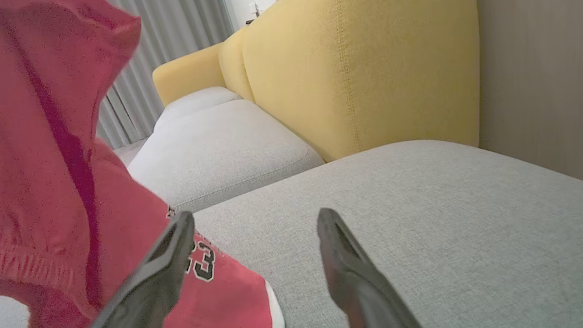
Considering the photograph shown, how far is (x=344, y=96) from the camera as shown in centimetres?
63.8

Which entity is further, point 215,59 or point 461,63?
point 215,59

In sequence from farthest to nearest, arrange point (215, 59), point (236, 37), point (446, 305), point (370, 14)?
point (215, 59) > point (236, 37) > point (370, 14) > point (446, 305)

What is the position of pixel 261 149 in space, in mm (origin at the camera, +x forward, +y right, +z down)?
(725, -71, -33)

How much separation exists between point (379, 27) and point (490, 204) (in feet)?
1.271

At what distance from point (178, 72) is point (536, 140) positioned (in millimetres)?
2612

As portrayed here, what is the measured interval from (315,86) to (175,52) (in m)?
3.123

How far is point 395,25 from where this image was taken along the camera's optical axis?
591 mm

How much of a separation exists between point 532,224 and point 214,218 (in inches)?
13.87

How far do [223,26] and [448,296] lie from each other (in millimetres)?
3674

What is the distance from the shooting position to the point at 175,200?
0.615 m

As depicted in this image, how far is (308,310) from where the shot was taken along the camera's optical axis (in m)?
0.237

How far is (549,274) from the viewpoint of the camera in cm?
23.1

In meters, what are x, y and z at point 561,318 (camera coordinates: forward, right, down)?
(0.198, 0.170, 0.097)

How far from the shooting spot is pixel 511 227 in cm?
28.2

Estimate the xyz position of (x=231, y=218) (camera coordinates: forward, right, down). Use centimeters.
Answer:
(41.5, -8.3, 7.6)

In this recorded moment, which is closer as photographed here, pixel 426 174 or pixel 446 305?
pixel 446 305

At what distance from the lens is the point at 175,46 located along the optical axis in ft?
10.934

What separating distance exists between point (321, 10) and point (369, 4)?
0.085 meters

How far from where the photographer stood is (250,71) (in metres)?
1.508

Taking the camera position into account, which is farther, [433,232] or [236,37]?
[236,37]

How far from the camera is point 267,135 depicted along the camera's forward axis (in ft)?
2.672

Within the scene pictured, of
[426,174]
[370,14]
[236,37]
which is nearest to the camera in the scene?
[426,174]
